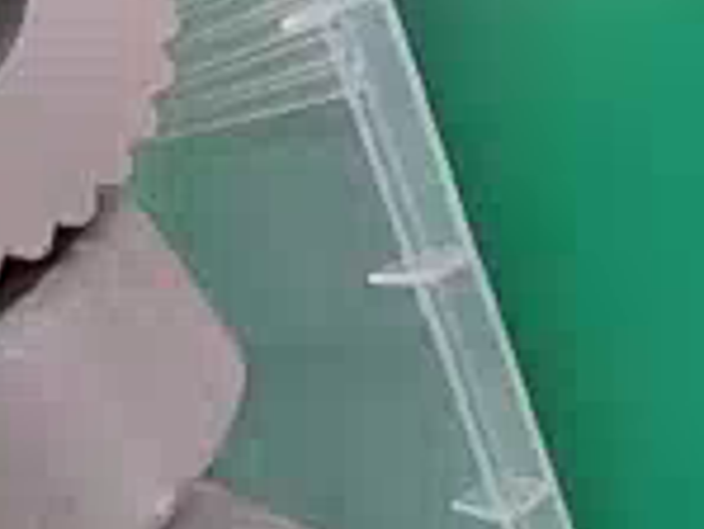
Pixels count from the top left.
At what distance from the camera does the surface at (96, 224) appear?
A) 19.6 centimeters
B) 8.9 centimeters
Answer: A)
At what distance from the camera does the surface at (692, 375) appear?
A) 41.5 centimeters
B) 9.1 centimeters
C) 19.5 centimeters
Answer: A)
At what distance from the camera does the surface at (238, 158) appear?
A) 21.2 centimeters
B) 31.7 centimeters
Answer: A)
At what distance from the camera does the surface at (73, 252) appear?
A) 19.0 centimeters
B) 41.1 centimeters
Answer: A)
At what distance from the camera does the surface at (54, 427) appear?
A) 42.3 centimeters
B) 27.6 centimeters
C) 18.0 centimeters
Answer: C)
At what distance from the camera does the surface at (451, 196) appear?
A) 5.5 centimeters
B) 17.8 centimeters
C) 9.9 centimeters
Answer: B)
